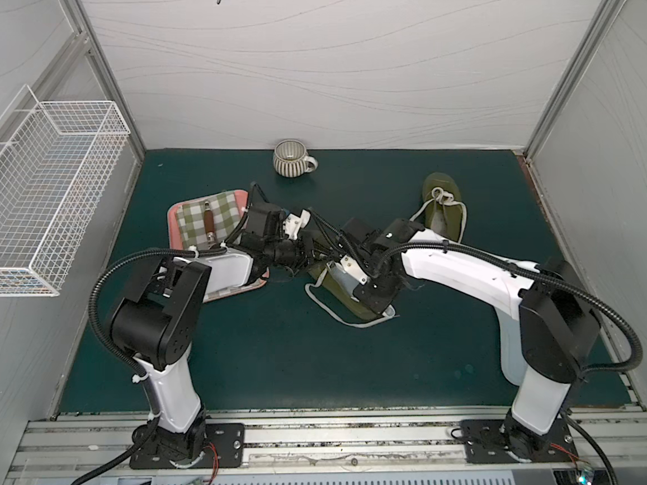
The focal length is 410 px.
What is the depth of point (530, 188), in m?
1.165
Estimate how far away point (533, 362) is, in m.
0.507
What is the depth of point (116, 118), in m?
0.782
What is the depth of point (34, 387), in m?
0.790
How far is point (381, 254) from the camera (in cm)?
62.6
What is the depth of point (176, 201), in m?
1.091
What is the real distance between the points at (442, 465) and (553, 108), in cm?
91.6
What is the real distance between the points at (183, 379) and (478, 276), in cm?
44.1
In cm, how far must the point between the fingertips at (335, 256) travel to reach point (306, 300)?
12.5
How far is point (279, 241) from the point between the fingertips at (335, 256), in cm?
14.1
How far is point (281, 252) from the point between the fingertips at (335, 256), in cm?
14.1
